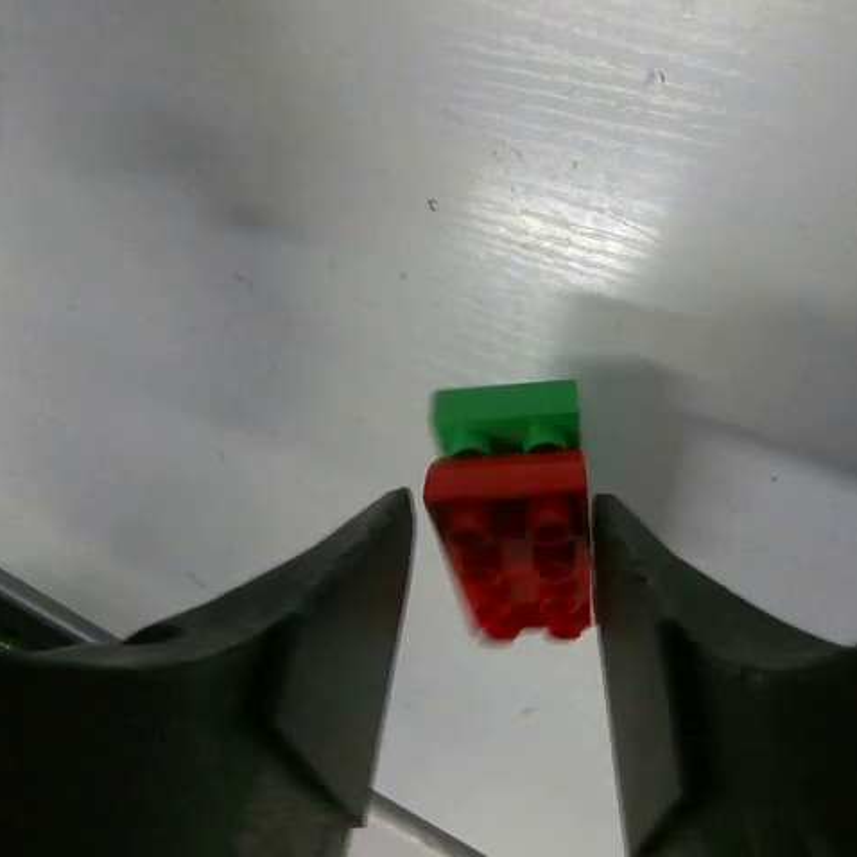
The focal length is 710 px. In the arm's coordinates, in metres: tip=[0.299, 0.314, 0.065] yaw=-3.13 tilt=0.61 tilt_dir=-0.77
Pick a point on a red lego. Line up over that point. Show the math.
Red lego: pixel (508, 515)
Spot straight below the gripper: (500, 510)
Gap right in the picture ≈ 0.004 m
Gap up in the picture ≈ 0.003 m
Picture right, in the arm's axes = (cos(yaw), sin(yaw)) = (cos(-3.13), sin(-3.13)) = (-1.000, -0.012)
Picture up, in the arm's axes = (-sin(yaw), cos(yaw)) = (0.012, -1.000)
Move = gap right × picture right + gap up × picture up = 0.004 × (-1.000, -0.012) + 0.003 × (0.012, -1.000) = (-0.004, -0.003) m
Target = tip + move = (0.299, 0.314) + (-0.004, -0.003) = (0.295, 0.311) m
Length of the move = √((-0.004)² + (-0.003)²) = 0.005 m
Lined up to begin with (within 0.02 m)? 0.005 < 0.02, so yes
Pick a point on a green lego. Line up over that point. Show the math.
Green lego: pixel (493, 418)
Spot straight below the gripper: (500, 510)
Gap right in the picture ≈ -0.002 m
Gap up in the picture ≈ 0.021 m
Picture right, in the arm's axes = (cos(yaw), sin(yaw)) = (cos(-3.13), sin(-3.13)) = (-1.000, -0.012)
Picture up, in the arm's axes = (-sin(yaw), cos(yaw)) = (0.012, -1.000)
Move = gap right × picture right + gap up × picture up = -0.002 × (-1.000, -0.012) + 0.021 × (0.012, -1.000) = (0.002, -0.021) m
Target = tip + move = (0.299, 0.314) + (0.002, -0.021) = (0.301, 0.293) m
Length of the move = √(0.002² + (-0.021)²) = 0.021 m
Lined up to begin with (within 0.02 m)? 0.021 ≥ 0.02, so no
